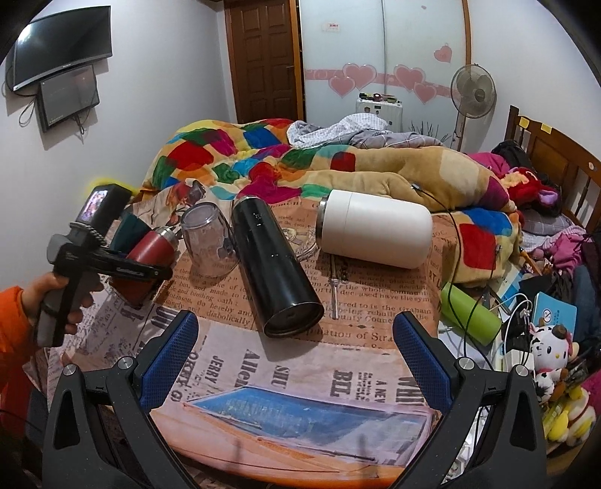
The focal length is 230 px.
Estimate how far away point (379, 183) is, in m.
0.547
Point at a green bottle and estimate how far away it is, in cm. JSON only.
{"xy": [484, 323], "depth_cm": 30.7}
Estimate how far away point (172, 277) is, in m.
0.307
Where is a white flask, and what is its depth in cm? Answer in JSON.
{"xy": [376, 233], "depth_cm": 24.5}
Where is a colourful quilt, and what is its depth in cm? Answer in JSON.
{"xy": [301, 162], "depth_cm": 72.4}
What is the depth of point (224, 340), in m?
0.235
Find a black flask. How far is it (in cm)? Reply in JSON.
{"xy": [274, 267], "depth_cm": 22.8}
